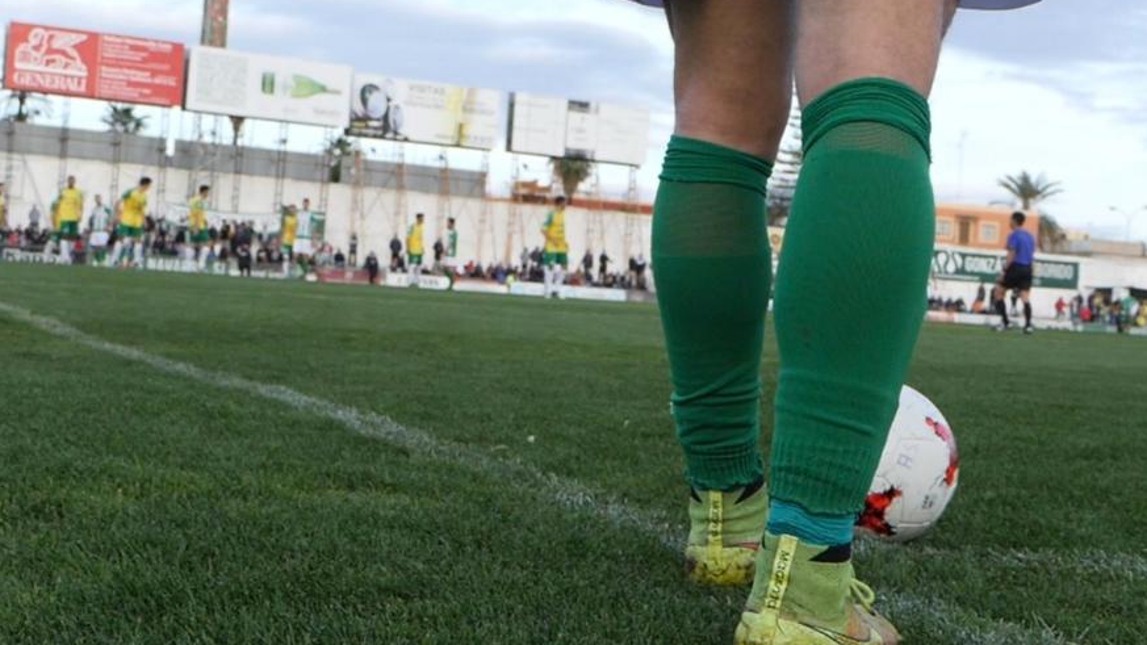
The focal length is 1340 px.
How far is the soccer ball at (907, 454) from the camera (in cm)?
232.6
